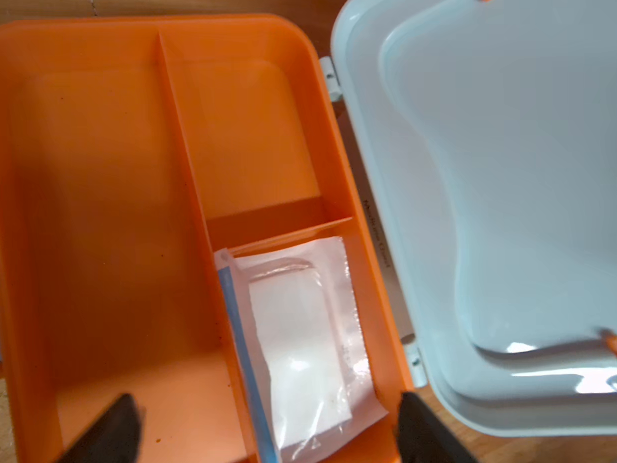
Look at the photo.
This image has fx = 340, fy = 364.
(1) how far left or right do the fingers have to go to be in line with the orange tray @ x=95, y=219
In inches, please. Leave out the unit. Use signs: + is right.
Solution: -3.2
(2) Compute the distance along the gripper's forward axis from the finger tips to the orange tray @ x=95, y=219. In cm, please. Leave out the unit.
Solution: 7.6
